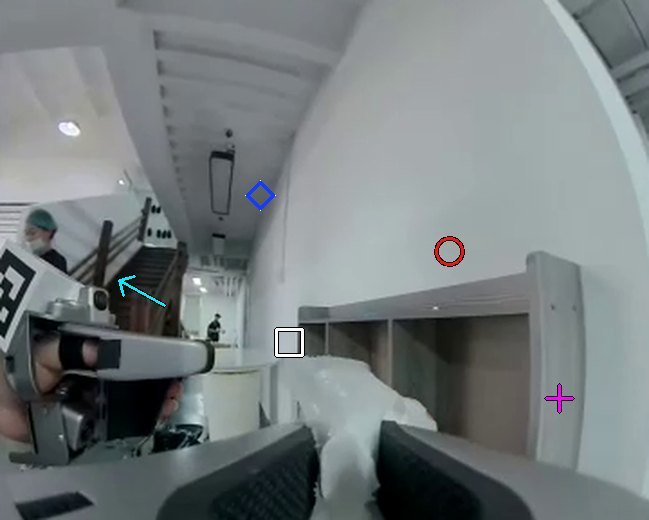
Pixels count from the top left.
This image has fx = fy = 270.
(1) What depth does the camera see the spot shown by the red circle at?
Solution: Looking through the camera, the spot shown by the red circle is about 0.51 meters away.
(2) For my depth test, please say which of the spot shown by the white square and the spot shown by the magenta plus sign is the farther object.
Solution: Of the two, the spot shown by the white square and the spot shown by the magenta plus sign, the farther is the spot shown by the white square.
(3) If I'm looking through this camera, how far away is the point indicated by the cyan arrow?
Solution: The distance between the lens and the point indicated by the cyan arrow is 4.50 meters.
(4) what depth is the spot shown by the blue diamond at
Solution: The spot shown by the blue diamond is at a depth of 3.50 meters.
